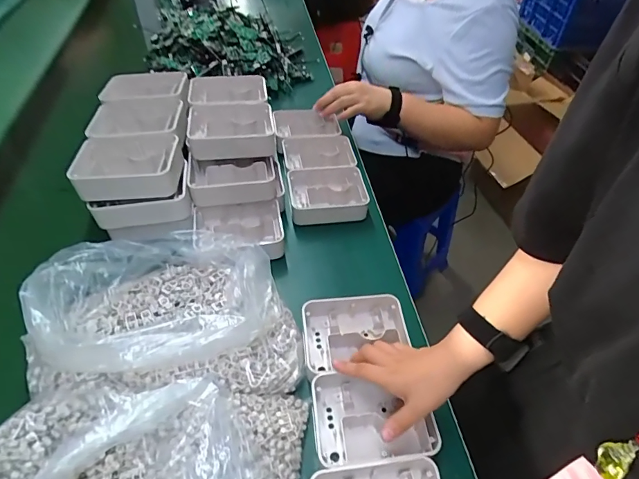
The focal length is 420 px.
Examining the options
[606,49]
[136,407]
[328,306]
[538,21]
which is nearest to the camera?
[606,49]

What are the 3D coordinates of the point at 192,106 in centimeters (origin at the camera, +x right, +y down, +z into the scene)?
(-19.9, -21.1, 67.3)

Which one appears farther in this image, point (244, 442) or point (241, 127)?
point (241, 127)

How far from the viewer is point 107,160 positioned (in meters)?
0.590

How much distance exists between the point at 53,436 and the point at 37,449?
15 mm

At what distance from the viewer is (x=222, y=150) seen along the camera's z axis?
24.73 inches

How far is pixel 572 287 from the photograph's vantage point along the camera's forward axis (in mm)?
270

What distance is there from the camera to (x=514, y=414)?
0.395m

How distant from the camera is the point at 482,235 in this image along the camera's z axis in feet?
4.361

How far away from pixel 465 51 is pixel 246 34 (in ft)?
1.556

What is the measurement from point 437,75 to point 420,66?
4.0 cm

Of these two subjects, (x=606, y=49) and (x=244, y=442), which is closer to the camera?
(x=606, y=49)

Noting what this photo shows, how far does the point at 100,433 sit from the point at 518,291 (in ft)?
1.254

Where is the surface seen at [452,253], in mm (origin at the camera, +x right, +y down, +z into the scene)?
(436, 46, 1344)

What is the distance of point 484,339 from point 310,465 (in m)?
0.227

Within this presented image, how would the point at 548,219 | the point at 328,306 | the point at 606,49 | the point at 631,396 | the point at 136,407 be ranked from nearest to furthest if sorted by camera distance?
the point at 631,396 → the point at 606,49 → the point at 548,219 → the point at 136,407 → the point at 328,306

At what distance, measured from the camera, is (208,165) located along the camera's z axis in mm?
644

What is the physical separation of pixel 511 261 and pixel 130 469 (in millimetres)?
417

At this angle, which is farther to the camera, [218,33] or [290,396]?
[218,33]

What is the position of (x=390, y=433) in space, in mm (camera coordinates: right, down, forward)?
(70, 190, 406)

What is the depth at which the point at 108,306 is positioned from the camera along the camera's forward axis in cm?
52.5

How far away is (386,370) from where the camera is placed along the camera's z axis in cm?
43.1

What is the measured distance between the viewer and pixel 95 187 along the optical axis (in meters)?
0.551
